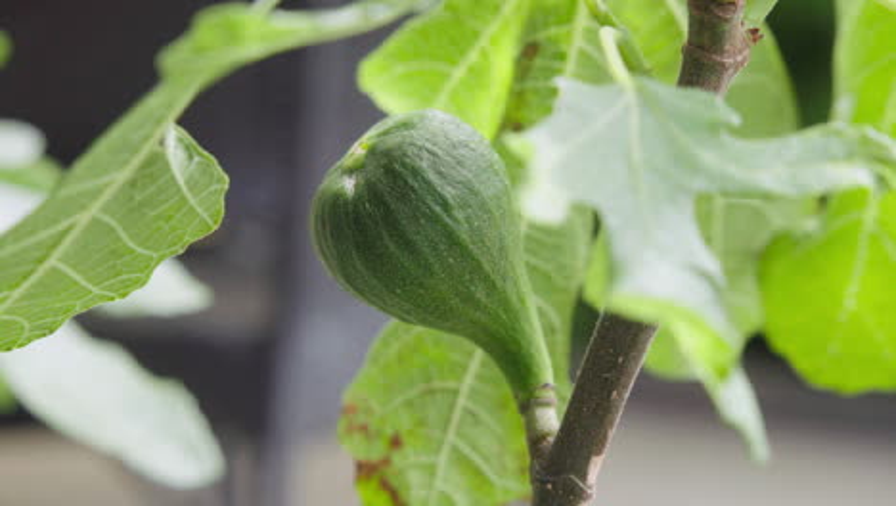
Camera-to-tiny new fig seen at (x=435, y=238) range? Answer in cm. Answer in JSON.
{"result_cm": 32}
What does the tiny new fig seen at (x=435, y=238) measure across? Answer in cm. Answer in JSON.
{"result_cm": 3}
What would a ruler say the tiny new fig seen at (x=435, y=238) is, lengthwise? Answer in cm. Answer in JSON.
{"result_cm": 6}
Any idea how far the tiny new fig seen at (x=435, y=238) is from the green leaf seen at (x=661, y=190)? Answer in cm. Answer in JSON.
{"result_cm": 7}
